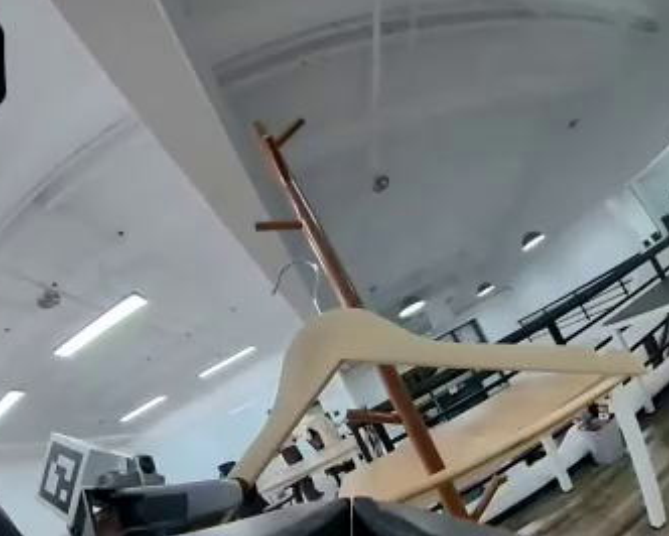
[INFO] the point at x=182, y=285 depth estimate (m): 3.83
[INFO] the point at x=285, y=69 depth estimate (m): 2.21
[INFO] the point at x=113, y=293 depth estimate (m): 3.26
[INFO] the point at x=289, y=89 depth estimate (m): 2.36
